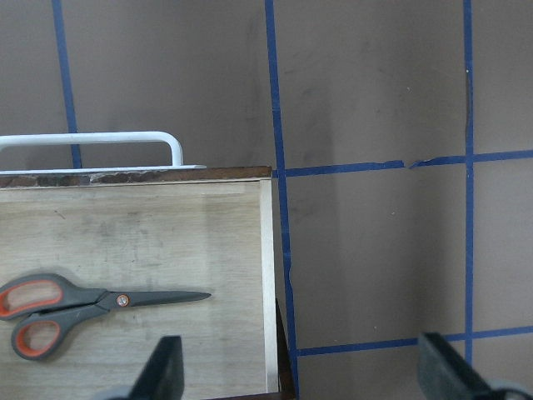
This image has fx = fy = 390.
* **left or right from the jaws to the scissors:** left
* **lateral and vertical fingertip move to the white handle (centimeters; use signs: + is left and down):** [+20.2, -9.4]
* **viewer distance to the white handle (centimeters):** 32.3
